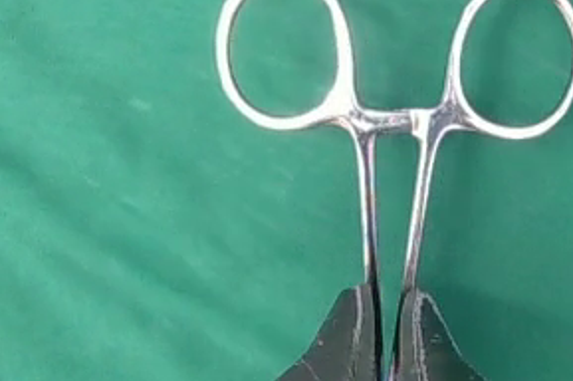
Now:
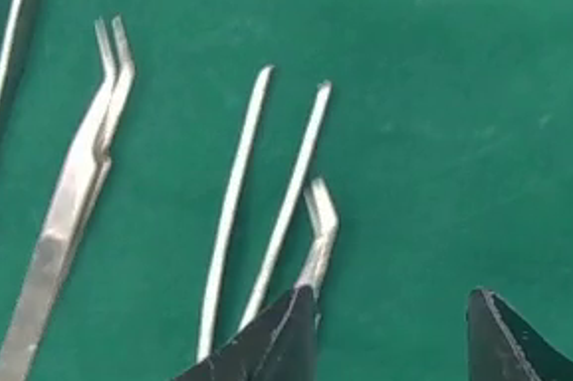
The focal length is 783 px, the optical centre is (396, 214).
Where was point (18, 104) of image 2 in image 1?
out of view
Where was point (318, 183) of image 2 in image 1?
out of view
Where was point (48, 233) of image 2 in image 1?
out of view
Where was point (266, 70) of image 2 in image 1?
out of view
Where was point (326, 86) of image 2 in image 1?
out of view
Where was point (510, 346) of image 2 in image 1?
on the gripper
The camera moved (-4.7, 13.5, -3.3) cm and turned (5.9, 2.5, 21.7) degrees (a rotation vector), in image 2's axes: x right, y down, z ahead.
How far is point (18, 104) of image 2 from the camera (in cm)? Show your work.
Match in image 1: out of view, so can't triangulate
Estimated depth ≈ 21.8 cm
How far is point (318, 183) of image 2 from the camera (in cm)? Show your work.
Match in image 1: out of view, so can't triangulate
Estimated depth ≈ 21.8 cm
